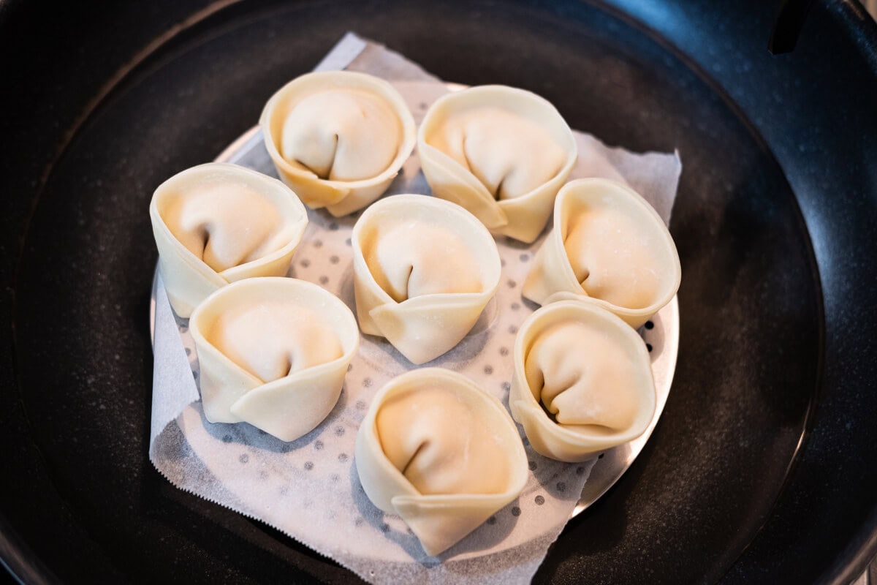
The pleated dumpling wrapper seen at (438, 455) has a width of 2 inches.
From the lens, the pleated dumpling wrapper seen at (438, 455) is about 11 inches away.
